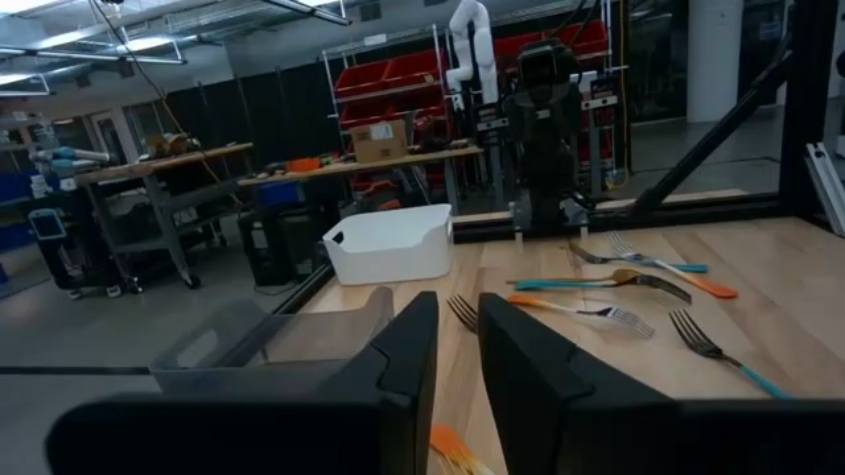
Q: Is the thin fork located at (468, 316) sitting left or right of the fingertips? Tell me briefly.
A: I'm going with right.
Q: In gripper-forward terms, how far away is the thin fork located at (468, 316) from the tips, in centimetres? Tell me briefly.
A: Approx. 36 cm.
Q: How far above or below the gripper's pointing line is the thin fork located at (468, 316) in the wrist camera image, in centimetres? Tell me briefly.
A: I'd say 21 cm down.
